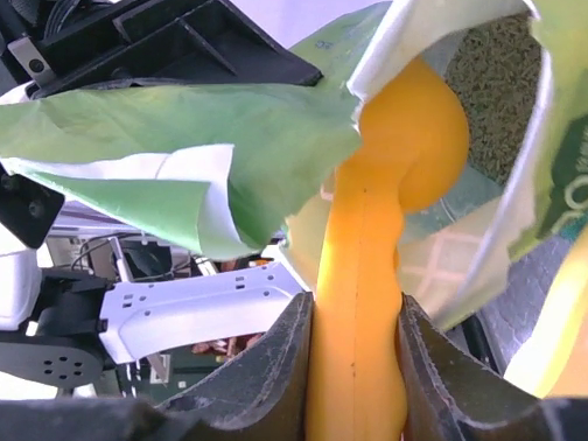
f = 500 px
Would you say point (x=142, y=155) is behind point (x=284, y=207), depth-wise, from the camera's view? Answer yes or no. yes
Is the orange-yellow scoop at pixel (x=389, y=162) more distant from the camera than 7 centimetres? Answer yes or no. yes
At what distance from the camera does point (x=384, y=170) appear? In this image, the depth of point (x=384, y=170) is roughly 15 centimetres.
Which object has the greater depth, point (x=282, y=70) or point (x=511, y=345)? Comparing point (x=282, y=70) with point (x=511, y=345), the object at greater depth is point (x=511, y=345).
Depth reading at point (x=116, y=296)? The distance between the lens and point (x=116, y=296) is 50 centimetres.
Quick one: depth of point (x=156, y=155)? Along the camera's viewing axis, point (x=156, y=155) is 16 centimetres out.
